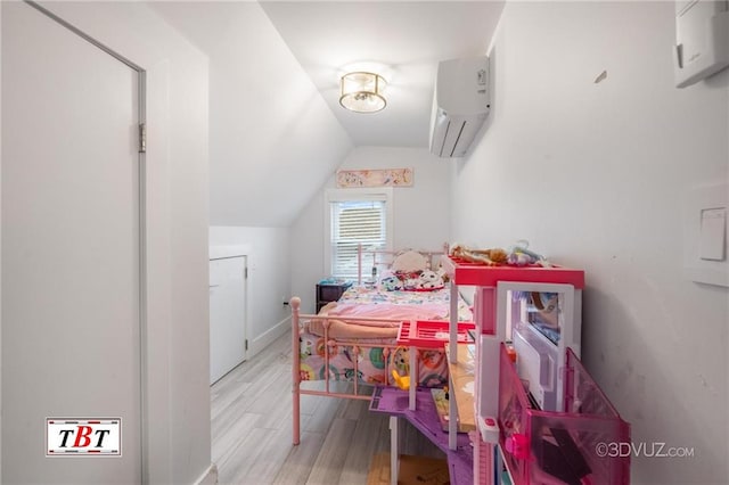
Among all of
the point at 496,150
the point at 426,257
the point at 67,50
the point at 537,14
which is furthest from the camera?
the point at 426,257

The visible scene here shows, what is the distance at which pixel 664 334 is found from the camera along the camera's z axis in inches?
20.8

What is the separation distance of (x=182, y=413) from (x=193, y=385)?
0.11 meters

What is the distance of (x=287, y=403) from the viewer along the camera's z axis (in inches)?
87.0

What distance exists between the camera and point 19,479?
2.64ft

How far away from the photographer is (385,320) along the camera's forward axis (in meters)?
1.68

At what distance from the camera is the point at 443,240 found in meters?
3.77

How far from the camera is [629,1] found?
62 cm

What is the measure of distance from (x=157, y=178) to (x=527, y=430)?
1370mm

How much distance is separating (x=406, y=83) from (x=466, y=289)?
65.5 inches

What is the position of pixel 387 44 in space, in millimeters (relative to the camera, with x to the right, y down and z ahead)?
(136, -1148, 1707)

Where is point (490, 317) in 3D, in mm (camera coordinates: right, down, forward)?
(306, 182, 715)

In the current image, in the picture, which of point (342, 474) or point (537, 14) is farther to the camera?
point (342, 474)

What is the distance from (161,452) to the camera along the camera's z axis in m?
1.16

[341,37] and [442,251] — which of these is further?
[442,251]

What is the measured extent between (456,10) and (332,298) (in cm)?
305

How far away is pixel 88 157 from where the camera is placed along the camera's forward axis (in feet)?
3.05

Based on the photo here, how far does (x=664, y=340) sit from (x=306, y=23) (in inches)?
74.0

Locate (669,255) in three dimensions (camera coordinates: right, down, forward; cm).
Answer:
(53, 2, 52)

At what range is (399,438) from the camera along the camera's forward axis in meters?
1.66

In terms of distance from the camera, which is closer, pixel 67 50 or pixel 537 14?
pixel 67 50

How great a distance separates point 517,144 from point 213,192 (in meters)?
1.99

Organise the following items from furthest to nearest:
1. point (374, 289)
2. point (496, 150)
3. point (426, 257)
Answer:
point (426, 257) → point (374, 289) → point (496, 150)
